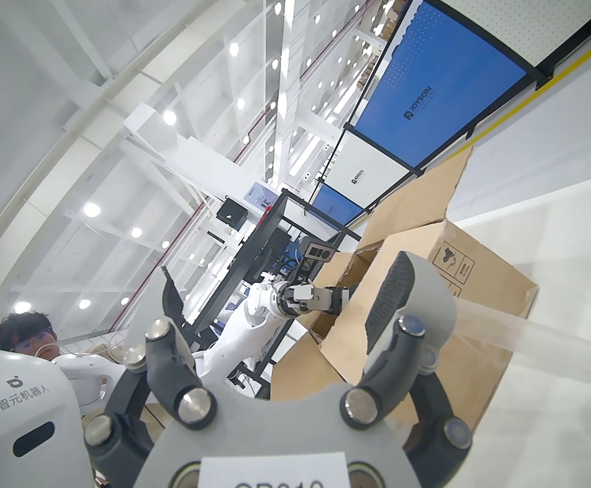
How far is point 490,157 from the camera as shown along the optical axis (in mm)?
1614

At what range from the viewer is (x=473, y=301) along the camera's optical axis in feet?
0.868

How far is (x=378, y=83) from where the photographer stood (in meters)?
1.875

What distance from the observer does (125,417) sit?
0.221 feet

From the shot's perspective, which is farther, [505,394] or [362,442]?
[505,394]

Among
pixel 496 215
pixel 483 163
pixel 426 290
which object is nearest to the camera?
pixel 426 290

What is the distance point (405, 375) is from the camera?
0.062m

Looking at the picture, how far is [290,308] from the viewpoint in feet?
1.369

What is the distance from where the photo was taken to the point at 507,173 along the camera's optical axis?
1.342 meters

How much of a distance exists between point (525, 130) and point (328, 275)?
187.0 centimetres

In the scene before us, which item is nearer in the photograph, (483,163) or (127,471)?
(127,471)

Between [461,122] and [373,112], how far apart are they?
768 mm

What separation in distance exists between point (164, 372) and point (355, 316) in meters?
0.309

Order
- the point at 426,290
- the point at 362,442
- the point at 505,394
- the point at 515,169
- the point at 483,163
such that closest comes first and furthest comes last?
the point at 362,442 → the point at 426,290 → the point at 505,394 → the point at 515,169 → the point at 483,163

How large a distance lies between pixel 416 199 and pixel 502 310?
194 millimetres

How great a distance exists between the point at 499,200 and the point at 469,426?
62.04 inches

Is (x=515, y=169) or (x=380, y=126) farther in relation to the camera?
(x=380, y=126)

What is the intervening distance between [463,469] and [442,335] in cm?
32.5

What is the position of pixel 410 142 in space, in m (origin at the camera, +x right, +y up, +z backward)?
(1.229, 1.017, -2.197)

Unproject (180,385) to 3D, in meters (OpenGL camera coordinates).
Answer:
(-0.031, -0.040, -0.064)

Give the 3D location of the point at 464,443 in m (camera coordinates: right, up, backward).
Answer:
(0.052, -0.058, -0.061)

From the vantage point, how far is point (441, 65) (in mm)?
1531

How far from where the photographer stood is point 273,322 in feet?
1.634
